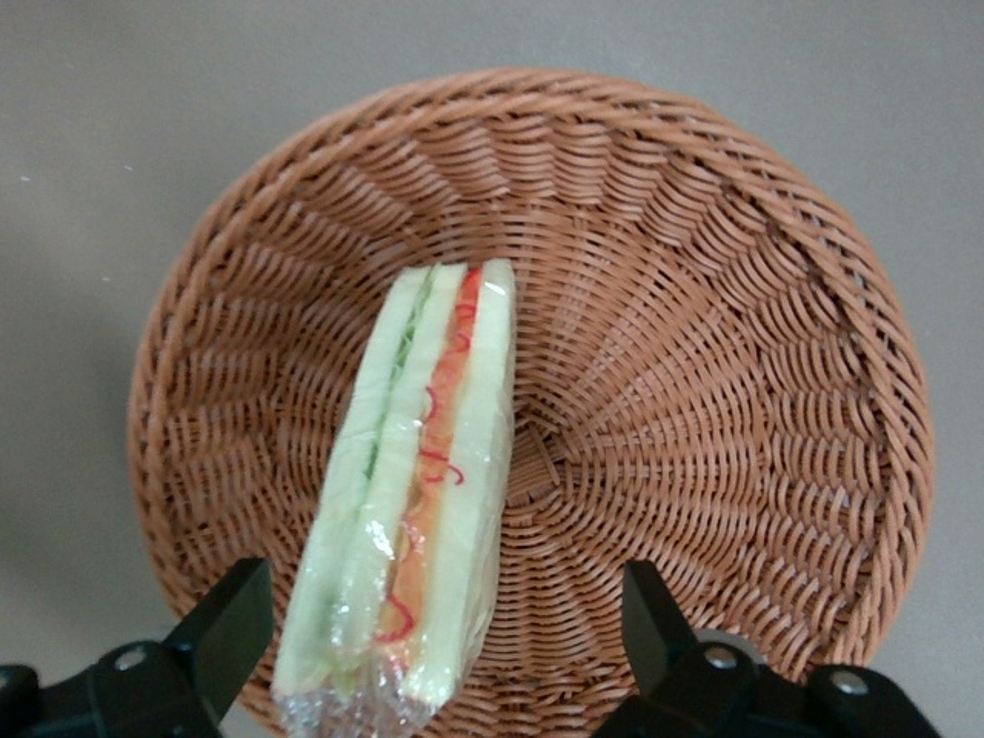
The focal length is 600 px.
In which direction and by how much should the end effector translate sideways to align with the basket located at (x=723, y=386)?
right 11 cm
gripper to the sandwich located at (x=422, y=475) move?? left right up down fwd back
left 1 cm, up 2 cm, forward 1 cm
How far away from the viewer does the basket located at (x=723, y=386) sit?
roughly 25 cm
Identify whether the end effector should move up or down in the wrist image to point at the basket located at (x=723, y=386).
up
